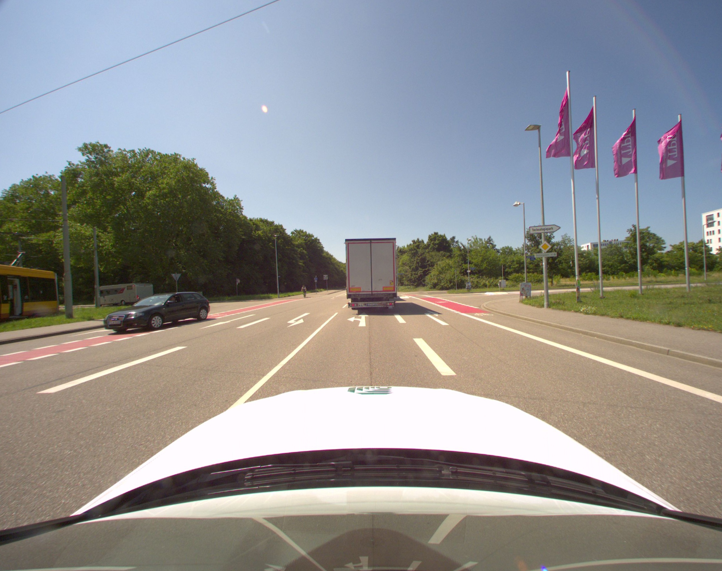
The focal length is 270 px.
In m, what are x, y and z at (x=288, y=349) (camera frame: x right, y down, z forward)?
(-1.84, 1.53, 6.38)

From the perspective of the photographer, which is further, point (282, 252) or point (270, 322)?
point (282, 252)

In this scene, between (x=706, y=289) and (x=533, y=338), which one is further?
(x=706, y=289)

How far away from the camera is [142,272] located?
133 ft

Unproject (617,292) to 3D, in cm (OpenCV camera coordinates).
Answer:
(1785, 60, 1921)

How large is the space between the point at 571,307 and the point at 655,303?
5872 mm

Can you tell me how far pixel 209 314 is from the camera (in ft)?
45.1

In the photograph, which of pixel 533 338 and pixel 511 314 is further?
pixel 511 314

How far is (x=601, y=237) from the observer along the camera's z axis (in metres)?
16.4

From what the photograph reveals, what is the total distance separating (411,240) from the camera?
63715mm

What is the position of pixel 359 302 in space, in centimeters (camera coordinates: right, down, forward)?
(-40, 108, 1581)

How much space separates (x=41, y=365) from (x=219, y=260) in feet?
155

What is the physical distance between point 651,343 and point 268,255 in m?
52.9

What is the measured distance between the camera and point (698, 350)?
5.38m

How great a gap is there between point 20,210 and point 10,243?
8007mm

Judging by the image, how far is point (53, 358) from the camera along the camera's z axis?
6.34 m

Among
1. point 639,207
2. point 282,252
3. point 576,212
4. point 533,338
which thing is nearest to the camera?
point 533,338

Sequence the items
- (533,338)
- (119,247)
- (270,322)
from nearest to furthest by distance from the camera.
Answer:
(533,338) → (270,322) → (119,247)

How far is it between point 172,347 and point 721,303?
21.4m

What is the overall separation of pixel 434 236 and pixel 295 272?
3252 cm

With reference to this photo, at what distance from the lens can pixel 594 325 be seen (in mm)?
8209

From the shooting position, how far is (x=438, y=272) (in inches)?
1763

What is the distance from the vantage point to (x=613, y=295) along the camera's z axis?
17380 mm
